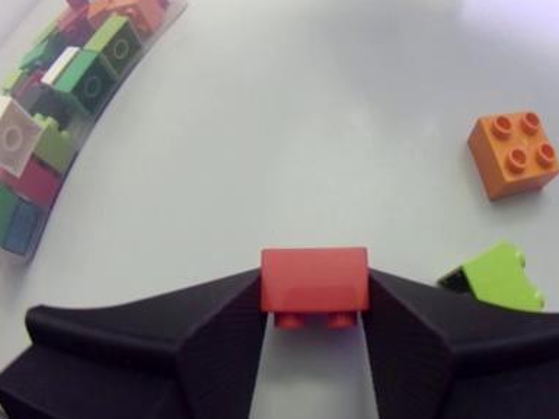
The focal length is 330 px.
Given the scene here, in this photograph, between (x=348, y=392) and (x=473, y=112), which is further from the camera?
(x=473, y=112)

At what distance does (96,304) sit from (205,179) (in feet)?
0.277

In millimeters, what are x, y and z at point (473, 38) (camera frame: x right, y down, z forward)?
(115, -102, 153)

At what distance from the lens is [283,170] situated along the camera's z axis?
0.480 ft

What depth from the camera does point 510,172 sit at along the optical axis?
10.5cm

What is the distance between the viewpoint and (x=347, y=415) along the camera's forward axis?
0.346ft

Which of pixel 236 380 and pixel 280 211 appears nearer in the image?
pixel 236 380

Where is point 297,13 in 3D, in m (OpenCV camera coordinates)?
(0.009, -0.125, 0.185)

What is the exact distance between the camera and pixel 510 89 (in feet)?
0.450

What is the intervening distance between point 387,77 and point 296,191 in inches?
3.06

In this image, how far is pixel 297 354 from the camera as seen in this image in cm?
11.8

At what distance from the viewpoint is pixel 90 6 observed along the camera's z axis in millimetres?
137

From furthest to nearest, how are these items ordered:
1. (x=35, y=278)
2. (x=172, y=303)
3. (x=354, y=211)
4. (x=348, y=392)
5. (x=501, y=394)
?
(x=35, y=278), (x=354, y=211), (x=348, y=392), (x=172, y=303), (x=501, y=394)

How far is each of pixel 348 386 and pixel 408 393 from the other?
6.2 cm

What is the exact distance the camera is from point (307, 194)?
0.459 feet

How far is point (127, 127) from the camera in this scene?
178mm

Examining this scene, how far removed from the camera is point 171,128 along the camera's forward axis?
169 mm

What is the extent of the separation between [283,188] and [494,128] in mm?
94

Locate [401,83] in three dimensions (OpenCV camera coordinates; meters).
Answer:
(0.061, -0.064, 0.151)

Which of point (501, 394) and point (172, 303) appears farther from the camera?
point (172, 303)

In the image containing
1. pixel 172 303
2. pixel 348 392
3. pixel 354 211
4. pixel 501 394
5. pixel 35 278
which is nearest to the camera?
pixel 501 394

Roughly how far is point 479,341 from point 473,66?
16.6 cm

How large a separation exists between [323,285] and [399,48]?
14.0cm
